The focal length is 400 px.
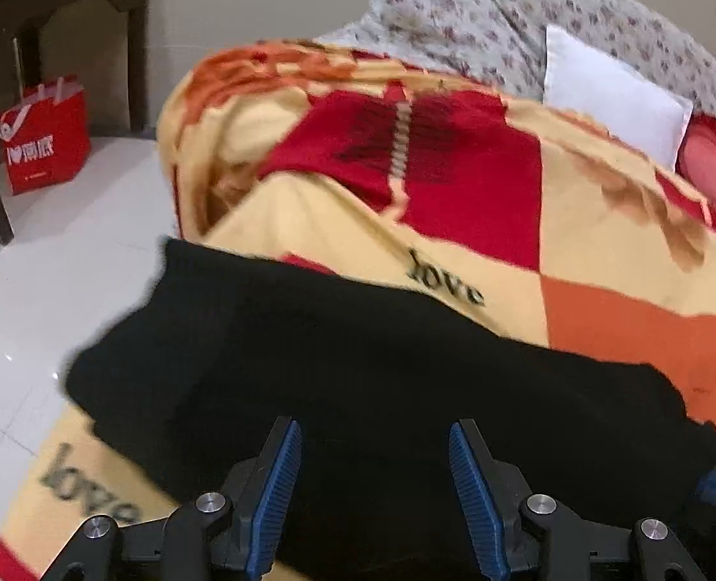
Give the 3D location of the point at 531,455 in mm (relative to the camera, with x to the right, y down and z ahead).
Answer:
(75, 70, 150)

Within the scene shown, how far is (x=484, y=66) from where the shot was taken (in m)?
0.764

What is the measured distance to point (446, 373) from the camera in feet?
0.546

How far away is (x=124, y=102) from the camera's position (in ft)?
4.470

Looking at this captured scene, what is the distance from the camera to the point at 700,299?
10.65 inches

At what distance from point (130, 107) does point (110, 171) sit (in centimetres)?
39.5

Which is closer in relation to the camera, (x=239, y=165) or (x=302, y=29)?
(x=239, y=165)

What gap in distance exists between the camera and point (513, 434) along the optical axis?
0.508ft

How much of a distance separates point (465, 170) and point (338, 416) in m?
0.260

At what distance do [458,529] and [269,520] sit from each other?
0.087 meters

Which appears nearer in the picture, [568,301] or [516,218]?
[568,301]

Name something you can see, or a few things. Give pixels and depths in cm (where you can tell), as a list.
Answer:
- floral quilt (540, 5)
- white pillow (617, 92): 65.6 cm
- red bag (47, 137)

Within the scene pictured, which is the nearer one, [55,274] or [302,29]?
[55,274]

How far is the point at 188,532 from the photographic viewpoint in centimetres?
6.1

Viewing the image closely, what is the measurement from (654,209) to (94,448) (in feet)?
1.525

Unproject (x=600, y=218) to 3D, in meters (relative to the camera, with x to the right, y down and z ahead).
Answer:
(0.212, -0.069, 0.301)

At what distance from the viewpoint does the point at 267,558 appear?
67 mm

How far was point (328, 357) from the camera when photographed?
6.50 inches
